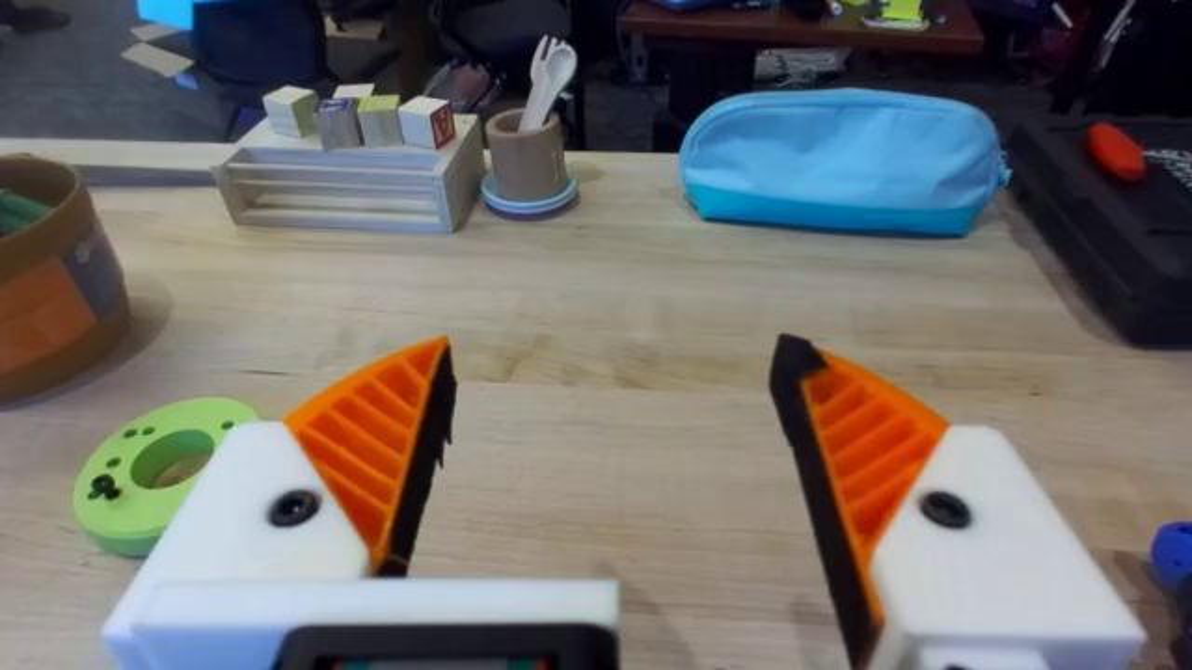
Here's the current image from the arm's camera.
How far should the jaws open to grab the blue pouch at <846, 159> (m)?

The blue pouch at <846, 159>: about 0.101 metres.

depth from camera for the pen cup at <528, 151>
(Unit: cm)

I'd estimate 52.2 centimetres.

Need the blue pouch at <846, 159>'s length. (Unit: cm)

Approximately 24.0 centimetres.

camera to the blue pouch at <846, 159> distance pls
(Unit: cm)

Estimated at 50.6 centimetres.

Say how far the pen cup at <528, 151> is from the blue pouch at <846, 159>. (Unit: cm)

approx 23.9 centimetres

